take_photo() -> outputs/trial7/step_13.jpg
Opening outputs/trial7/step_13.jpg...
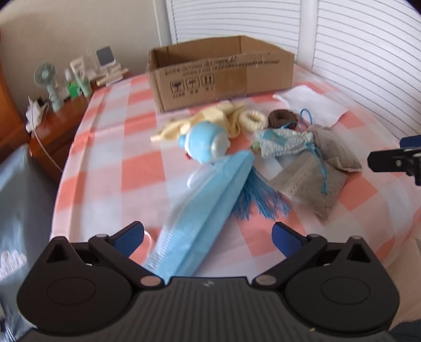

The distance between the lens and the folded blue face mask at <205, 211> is 16 cm.
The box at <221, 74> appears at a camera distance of 28 cm.
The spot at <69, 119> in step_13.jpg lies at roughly 49 cm from the camera.
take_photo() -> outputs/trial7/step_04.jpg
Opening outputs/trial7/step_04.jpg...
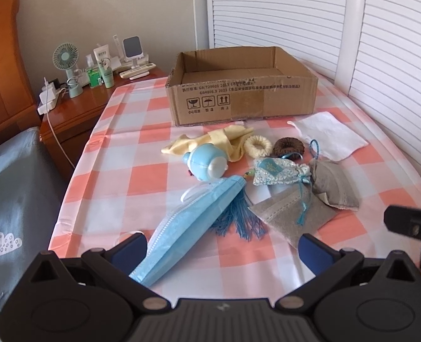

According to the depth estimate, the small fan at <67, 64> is 67 cm from the camera.
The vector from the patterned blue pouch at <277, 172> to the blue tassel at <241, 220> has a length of 8 cm.
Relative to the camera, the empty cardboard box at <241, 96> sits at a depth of 36 cm.
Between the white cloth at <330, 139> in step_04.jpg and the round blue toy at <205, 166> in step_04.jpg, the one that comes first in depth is the round blue toy.
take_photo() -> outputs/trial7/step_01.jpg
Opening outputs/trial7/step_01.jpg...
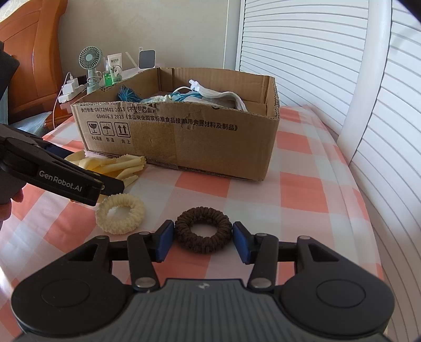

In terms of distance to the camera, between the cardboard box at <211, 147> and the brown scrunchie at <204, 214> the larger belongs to the cardboard box.
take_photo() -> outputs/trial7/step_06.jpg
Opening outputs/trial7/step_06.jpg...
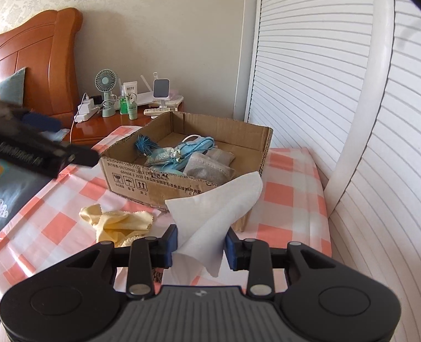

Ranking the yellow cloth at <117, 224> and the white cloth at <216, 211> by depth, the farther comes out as the yellow cloth.
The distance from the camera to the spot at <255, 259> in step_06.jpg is 8 cm.
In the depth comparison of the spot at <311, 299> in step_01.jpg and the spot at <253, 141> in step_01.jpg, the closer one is the spot at <311, 299> in step_01.jpg.
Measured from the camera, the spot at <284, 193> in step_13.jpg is 17 cm away.
